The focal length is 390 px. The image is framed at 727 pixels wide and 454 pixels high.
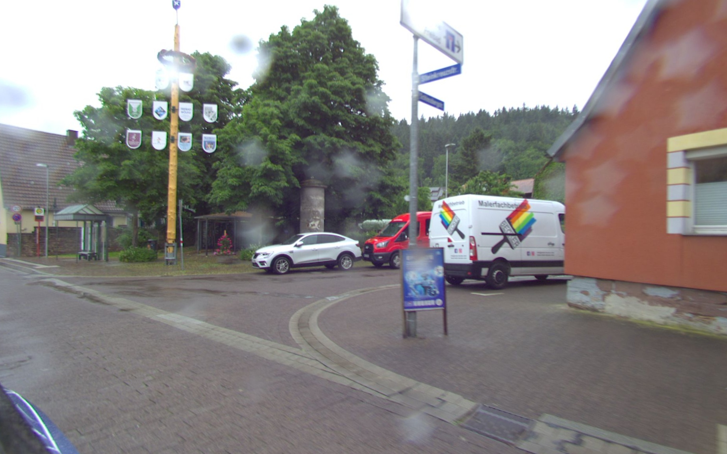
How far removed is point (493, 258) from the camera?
10300 millimetres

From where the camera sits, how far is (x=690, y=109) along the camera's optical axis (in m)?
5.74

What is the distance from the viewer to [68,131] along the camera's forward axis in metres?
35.0

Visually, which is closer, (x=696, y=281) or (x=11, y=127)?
(x=696, y=281)

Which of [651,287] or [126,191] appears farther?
[126,191]

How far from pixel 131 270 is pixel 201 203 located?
52.6 ft

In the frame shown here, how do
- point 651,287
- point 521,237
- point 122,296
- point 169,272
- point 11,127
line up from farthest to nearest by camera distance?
point 11,127 → point 169,272 → point 521,237 → point 122,296 → point 651,287

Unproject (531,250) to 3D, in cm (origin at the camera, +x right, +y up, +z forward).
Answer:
(460, -62, 1091)

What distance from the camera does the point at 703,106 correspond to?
222 inches

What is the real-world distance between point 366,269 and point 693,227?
39.5 feet

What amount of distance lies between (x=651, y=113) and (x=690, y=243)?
1.99m

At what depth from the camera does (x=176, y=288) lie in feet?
36.0

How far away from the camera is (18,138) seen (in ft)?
105

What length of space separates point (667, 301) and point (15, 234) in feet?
125

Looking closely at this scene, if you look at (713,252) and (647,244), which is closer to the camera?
(713,252)

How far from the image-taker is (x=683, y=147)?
19.2 feet

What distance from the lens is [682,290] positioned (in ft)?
19.1

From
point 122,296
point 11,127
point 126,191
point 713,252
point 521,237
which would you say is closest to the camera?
point 713,252

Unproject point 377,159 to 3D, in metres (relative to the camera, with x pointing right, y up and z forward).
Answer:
(0.87, 4.08, 24.60)

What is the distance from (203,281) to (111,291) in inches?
104

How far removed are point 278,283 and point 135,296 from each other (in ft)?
13.4

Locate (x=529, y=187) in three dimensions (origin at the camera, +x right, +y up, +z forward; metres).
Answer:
(18.12, 4.15, 43.54)

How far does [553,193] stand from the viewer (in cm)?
3585
